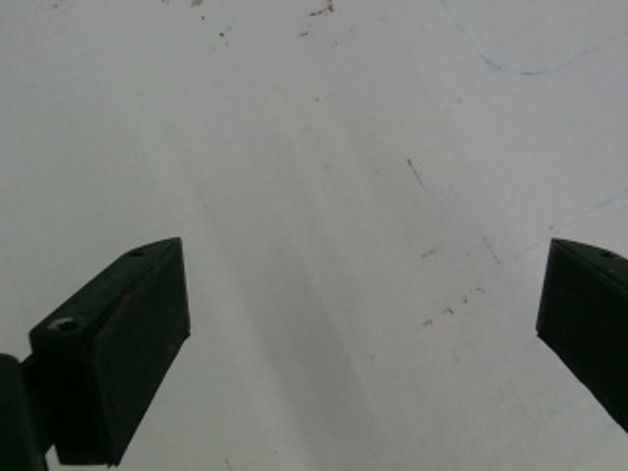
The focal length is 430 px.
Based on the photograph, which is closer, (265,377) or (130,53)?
(265,377)

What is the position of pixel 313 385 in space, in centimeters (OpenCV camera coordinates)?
(0.0, 6.4, 18.2)

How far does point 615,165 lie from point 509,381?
0.12 metres

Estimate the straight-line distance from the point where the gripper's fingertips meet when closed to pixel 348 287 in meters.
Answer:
0.08

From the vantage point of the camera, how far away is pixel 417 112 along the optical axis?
20.9cm

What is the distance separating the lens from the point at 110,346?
68 millimetres

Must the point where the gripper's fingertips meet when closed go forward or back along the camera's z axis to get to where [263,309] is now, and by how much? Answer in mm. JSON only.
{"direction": "forward", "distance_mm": 75}

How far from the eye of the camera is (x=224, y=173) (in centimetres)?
19.8

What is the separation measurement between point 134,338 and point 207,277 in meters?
0.11

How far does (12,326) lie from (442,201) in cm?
19.7

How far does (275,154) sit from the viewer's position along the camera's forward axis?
201 millimetres

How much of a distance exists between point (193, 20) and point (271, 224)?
0.367ft

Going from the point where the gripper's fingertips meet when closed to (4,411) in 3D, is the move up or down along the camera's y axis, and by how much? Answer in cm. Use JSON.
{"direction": "down", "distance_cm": 1.6}

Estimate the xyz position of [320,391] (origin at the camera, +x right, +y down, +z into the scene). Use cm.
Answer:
(0.3, 6.6, 18.2)

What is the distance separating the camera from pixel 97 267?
0.616 ft

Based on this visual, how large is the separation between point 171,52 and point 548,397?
0.24 metres

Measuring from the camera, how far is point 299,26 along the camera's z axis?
0.21 metres

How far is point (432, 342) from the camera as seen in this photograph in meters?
0.19

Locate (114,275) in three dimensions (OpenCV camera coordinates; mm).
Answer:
(-37, 8, 81)

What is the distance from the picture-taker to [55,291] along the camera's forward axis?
18.5 cm

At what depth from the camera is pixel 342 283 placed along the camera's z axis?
191 millimetres

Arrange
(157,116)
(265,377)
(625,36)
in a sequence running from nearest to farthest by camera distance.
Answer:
(265,377) → (157,116) → (625,36)

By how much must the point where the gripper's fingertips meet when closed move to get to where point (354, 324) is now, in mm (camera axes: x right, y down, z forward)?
(7, 33, 76)

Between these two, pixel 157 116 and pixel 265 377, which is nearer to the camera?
pixel 265 377

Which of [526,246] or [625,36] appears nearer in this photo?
[526,246]

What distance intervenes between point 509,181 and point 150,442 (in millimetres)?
198

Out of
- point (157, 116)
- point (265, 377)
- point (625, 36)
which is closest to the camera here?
point (265, 377)
